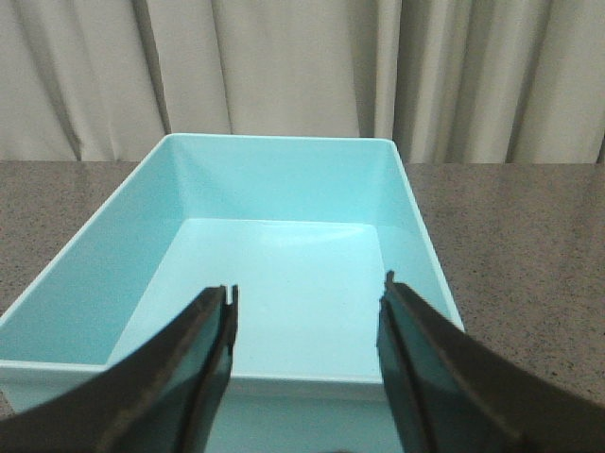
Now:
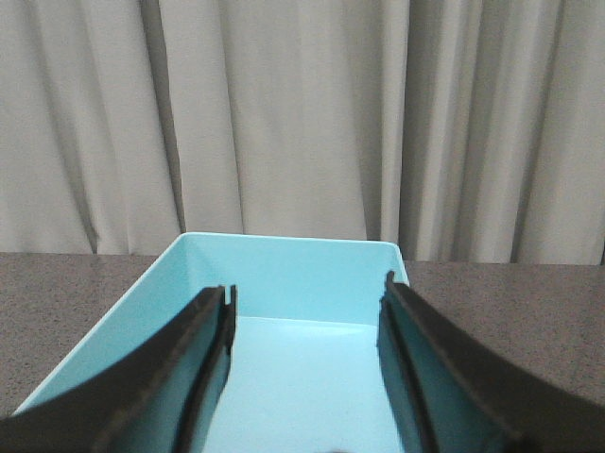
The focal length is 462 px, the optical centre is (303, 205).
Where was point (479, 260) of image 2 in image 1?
[474, 161]
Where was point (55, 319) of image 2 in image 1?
[42, 224]
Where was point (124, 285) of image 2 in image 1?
[111, 191]
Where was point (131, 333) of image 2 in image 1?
[119, 232]
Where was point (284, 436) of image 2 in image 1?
[278, 326]
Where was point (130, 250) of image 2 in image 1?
[116, 155]
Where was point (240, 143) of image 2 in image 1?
[224, 38]
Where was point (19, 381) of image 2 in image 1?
[10, 283]
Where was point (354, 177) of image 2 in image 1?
[348, 75]
